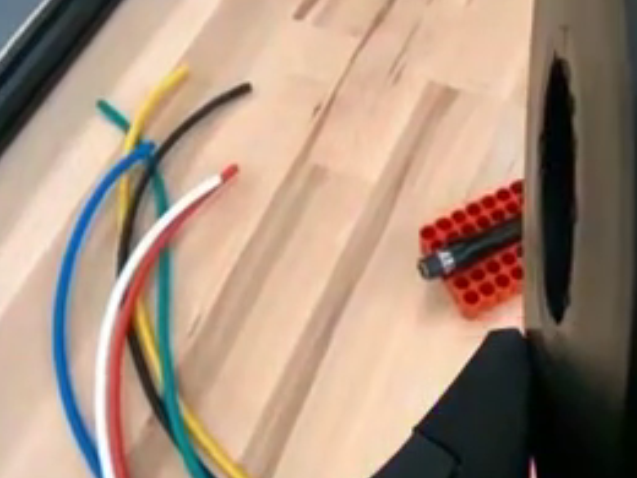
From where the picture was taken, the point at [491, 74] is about 41.1 centimetres away.
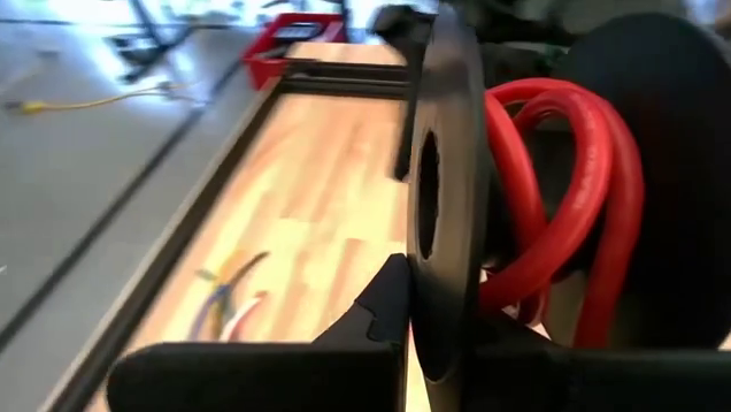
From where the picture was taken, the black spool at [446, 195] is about 7.1 centimetres away.
